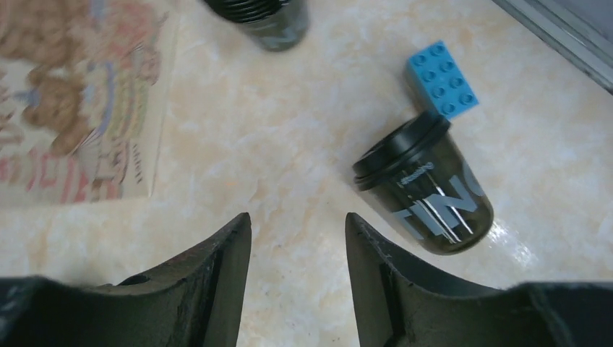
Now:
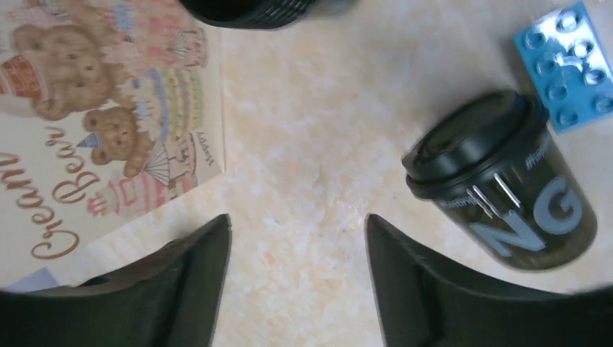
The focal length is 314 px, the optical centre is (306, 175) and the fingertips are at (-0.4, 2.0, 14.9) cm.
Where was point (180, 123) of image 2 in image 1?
[120, 126]
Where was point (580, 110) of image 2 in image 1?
[454, 104]
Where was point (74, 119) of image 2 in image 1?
[20, 68]
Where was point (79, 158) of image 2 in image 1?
[9, 107]
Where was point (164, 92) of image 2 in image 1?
[113, 88]
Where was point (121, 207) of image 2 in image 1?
[34, 185]
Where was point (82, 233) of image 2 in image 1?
out of view
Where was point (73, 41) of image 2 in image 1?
[46, 2]
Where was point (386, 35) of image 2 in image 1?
[320, 70]
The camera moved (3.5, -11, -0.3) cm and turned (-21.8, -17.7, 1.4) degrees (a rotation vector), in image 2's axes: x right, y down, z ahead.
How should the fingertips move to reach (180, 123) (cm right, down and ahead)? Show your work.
In image 1: (120, 126)
Lens distortion: small
Without the rotation = (120, 126) rotated by (21.8, 17.7, -1.4) degrees = (217, 8)
Parallax in y = 8 − 123 = -115 px
Pixels from centre = 8 − 175 = -167 px
Depth = (focal length × move down − pixels from centre × move ahead) / parallax = (314 × (-11) − (-167) × (-0.3)) / (-115) = (-3454 − 50.1) / (-115) = -3504.1 / (-115) = 30.5 cm
Right of the camera = (x − centre x) × depth / focal length = (180 − 306) × 30.5 / 314 = -12.2 cm
Down from the camera = (y − centre y) × depth / focal length = (123 − 175) × 30.5 / 314 = -5.1 cm
From the fingertips = (right, down, depth) − fingertips = (-12.2, -5.1, 30.5) − (-0.4, 2.0, 14.9) = (-11.8, -7.1, 15.6) cm
Would closing now pinch that exact spot? no
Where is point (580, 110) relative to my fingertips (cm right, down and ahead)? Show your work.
In image 1: (454, 104)
Lens distortion: small
Without the rotation = (454, 104) rotated by (21.8, 17.7, -1.4) degrees = (651, -93)
Parallax in y = -93 − 110 = -203 px
Pixels from centre = -93 − 175 = -268 px
Depth = (focal length × move down − pixels from centre × move ahead) / parallax = (314 × (-11) − (-268) × (-0.3)) / (-203) = (-3454 − 80.4) / (-203) = -3534.4 / (-203) = 17.4 cm
Right of the camera ≈ 15.4 cm
Down from the camera ≈ -3.6 cm
From the fingertips = (right, down, depth) − fingertips = (15.4, -3.6, 17.4) − (-0.4, 2.0, 14.9) = (15.8, -5.6, 2.5) cm
Would closing now pinch that exact spot? no
